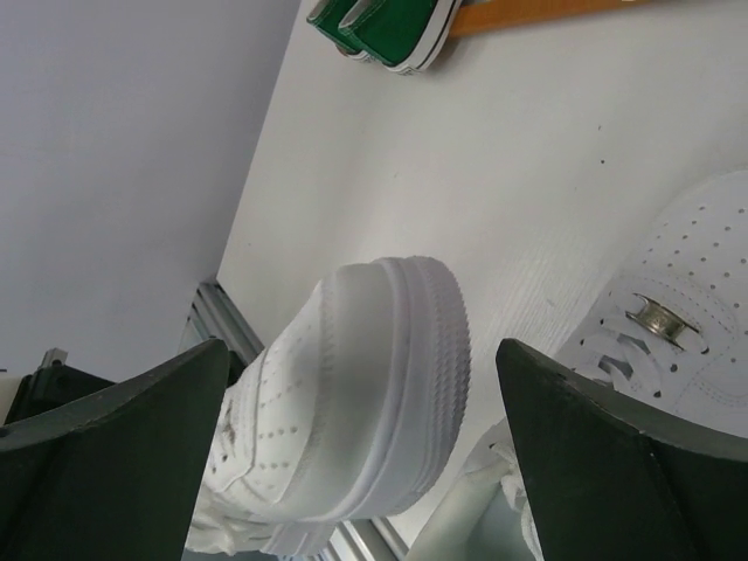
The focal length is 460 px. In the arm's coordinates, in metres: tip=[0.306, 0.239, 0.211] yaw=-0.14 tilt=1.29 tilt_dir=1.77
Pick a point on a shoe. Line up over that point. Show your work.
Shoe: at (403, 34)
Where the gripper would land: (362, 346)
Error right in the picture ≈ -0.101 m (measured parallel to the ground, though from here the point appears right of the landing spot)
Error up in the picture ≈ 0.275 m
Picture right, in the arm's axes = (cos(yaw), sin(yaw)) = (cos(-0.14), sin(-0.14)) = (0.990, -0.140)
Picture up, in the arm's axes = (-sin(yaw), cos(yaw)) = (0.140, 0.990)
Move = error right × picture right + error up × picture up = -0.101 × (0.990, -0.140) + 0.275 × (0.140, 0.990) = (-0.061, 0.286) m
Goal = tip + move = (0.306, 0.239) + (-0.061, 0.286) = (0.245, 0.525) m
Length of the move = √((-0.061)² + 0.286²) = 0.292 m
Lined up to begin with (within 0.02 m)? 0.292 ≥ 0.02, so no
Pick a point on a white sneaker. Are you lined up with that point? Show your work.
White sneaker: at (663, 336)
Where the gripper would land: (362, 346)
Error right in the picture ≈ 0.052 m
Error up in the picture ≈ 0.009 m
Picture right, in the arm's axes = (cos(yaw), sin(yaw)) = (cos(-0.14), sin(-0.14)) = (0.990, -0.140)
Picture up, in the arm's axes = (-sin(yaw), cos(yaw)) = (0.140, 0.990)
Move = error right × picture right + error up × picture up = 0.052 × (0.990, -0.140) + 0.009 × (0.140, 0.990) = (0.053, 0.002) m
Goal = tip + move = (0.306, 0.239) + (0.053, 0.002) = (0.359, 0.241) m
Length of the move = √(0.053² + 0.002²) = 0.053 m
Lined up (within 0.02 m)? 0.053 ≥ 0.02, so no
